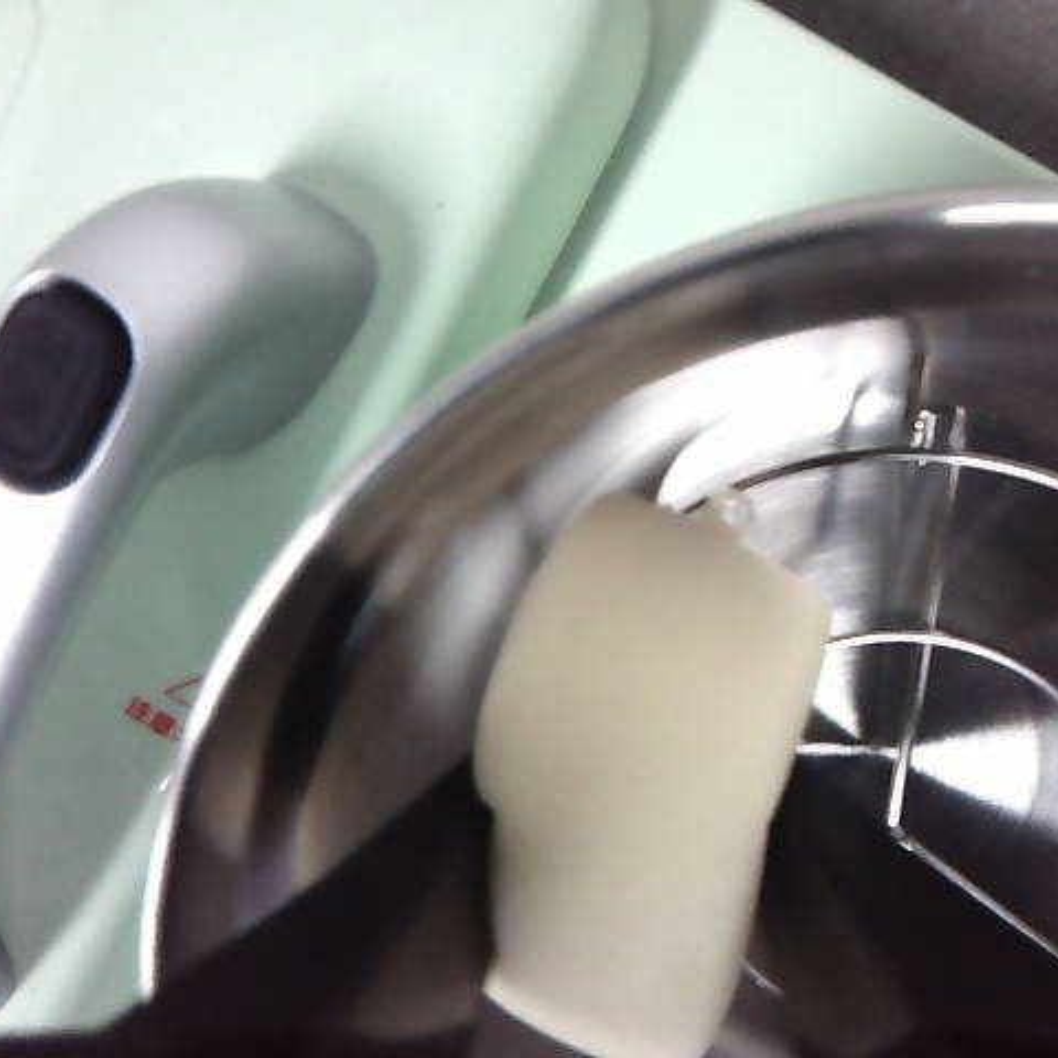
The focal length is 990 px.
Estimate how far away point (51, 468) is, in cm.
10.3
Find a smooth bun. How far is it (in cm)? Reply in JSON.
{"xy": [642, 752], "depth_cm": 9.9}
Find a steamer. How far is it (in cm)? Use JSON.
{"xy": [567, 331], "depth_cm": 8.6}
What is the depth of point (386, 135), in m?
0.132
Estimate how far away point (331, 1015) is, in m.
0.069
